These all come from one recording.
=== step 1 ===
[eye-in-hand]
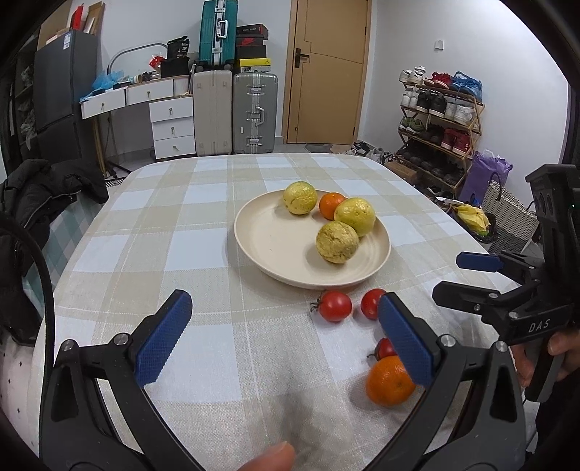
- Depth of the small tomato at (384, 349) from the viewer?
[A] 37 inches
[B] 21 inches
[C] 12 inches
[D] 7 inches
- D
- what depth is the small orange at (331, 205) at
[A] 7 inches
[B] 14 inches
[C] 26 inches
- B
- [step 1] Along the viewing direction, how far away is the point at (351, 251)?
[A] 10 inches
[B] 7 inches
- A
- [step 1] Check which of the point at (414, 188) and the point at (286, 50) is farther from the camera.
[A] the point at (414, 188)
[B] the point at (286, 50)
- B
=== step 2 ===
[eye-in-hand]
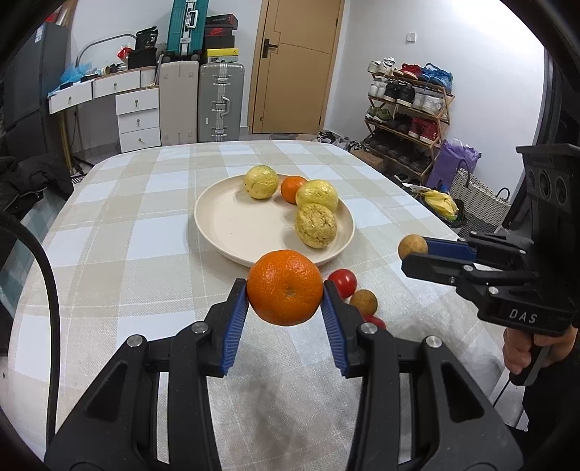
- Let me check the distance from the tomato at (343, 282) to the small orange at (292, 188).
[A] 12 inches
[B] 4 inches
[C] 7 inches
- C
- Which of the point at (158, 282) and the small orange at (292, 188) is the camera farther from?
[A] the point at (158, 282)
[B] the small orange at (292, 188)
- B
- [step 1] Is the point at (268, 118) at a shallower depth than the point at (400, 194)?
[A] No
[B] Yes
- A
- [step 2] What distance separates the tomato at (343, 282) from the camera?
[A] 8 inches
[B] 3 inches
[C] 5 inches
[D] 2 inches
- A
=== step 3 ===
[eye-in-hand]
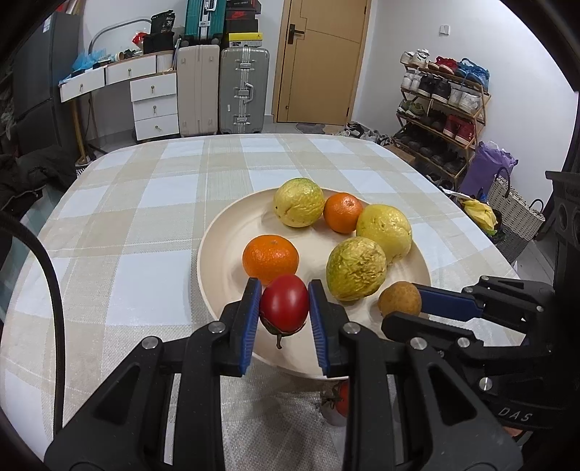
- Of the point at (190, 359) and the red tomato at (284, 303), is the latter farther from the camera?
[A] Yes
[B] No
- A
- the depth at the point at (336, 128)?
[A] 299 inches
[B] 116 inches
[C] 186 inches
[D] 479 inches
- B
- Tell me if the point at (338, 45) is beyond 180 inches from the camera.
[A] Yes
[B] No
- B
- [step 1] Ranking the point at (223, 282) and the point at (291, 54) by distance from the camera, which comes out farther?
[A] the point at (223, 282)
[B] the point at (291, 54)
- B
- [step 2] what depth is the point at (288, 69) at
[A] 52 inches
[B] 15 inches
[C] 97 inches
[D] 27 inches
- C
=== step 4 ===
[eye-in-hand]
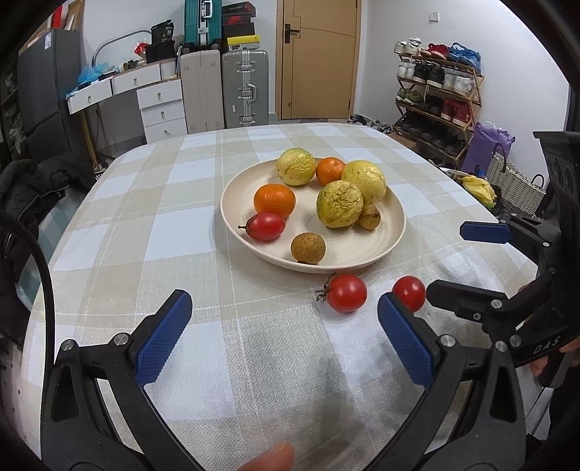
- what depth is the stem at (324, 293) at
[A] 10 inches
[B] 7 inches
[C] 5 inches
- B
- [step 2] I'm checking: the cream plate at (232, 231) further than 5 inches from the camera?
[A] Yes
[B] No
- A
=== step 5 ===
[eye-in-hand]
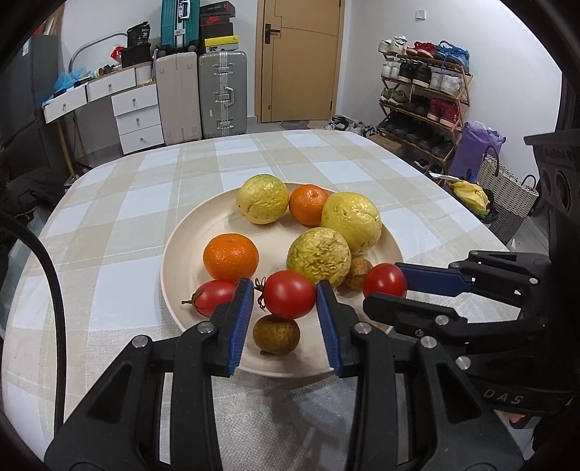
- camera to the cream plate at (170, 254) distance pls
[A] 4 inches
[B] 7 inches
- B
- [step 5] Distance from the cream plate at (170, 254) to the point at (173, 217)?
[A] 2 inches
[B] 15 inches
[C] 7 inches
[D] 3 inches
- D
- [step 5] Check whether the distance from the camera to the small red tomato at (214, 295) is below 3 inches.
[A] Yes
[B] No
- B
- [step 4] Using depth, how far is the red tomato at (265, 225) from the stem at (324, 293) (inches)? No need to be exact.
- 3 inches
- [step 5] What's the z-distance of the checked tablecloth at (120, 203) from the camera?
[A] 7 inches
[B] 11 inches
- B
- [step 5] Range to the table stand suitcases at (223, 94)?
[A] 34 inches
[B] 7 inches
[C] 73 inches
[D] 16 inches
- C
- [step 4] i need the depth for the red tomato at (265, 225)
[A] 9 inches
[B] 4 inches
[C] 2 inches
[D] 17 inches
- A
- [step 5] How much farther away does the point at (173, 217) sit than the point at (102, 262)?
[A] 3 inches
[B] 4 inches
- A
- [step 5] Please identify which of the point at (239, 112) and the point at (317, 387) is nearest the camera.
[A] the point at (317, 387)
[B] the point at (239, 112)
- A
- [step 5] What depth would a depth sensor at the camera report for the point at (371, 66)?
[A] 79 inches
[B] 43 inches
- A
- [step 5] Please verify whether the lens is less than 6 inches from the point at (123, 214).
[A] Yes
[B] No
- B
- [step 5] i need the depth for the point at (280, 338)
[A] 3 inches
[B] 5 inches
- B
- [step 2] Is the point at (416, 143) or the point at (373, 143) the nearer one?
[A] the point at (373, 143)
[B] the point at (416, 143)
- B
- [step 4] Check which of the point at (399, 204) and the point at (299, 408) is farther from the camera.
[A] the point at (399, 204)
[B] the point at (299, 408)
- A
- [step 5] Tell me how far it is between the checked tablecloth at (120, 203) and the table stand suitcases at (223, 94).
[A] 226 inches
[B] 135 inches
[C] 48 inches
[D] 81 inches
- D
